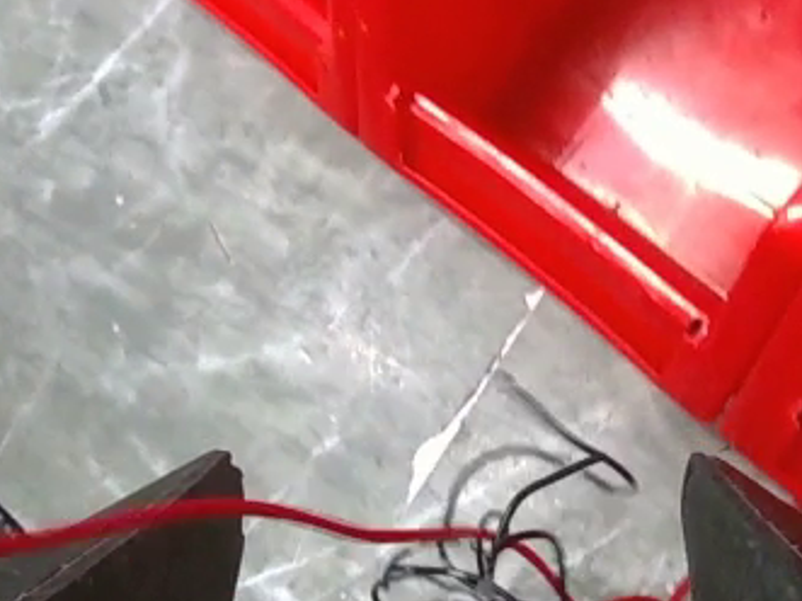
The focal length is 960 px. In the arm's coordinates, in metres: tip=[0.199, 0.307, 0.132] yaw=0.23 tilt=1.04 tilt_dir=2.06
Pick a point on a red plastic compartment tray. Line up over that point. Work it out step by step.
Red plastic compartment tray: pixel (689, 35)
Spot straight below the gripper: (654, 471)
Error right in the picture ≈ 0.014 m
Error up in the picture ≈ 0.117 m
Picture right, in the arm's axes = (cos(yaw), sin(yaw)) = (cos(0.23), sin(0.23)) = (0.974, 0.228)
Picture up, in the arm's axes = (-sin(yaw), cos(yaw)) = (-0.228, 0.974)
Move = error right × picture right + error up × picture up = 0.014 × (0.974, 0.228) + 0.117 × (-0.228, 0.974) = (-0.013, 0.117) m
Goal = tip + move = (0.199, 0.307) + (-0.013, 0.117) = (0.186, 0.424) m
Length of the move = √((-0.013)² + 0.117²) = 0.118 m
Already lined up (within 0.02 m)? 0.118 ≥ 0.02, so no
